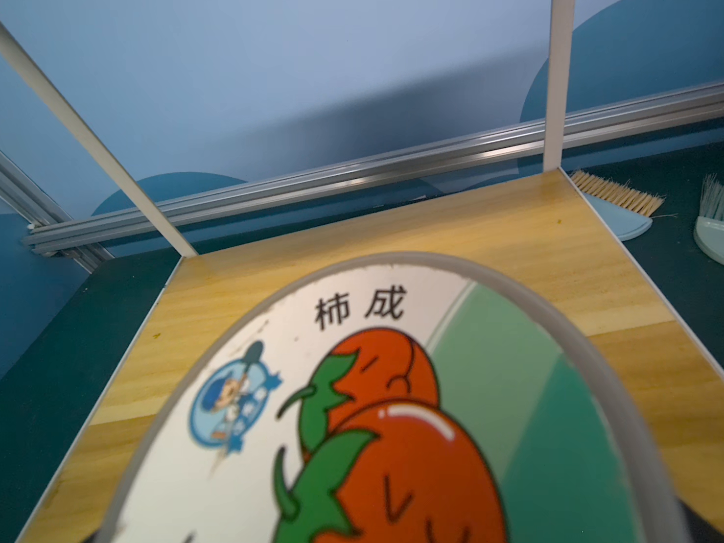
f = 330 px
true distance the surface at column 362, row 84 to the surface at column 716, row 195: 431 mm
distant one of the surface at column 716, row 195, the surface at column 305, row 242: The surface at column 716, row 195
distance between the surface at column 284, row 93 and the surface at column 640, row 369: 443 mm
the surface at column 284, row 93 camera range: 424 mm
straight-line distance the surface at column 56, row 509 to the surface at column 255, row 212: 421 mm
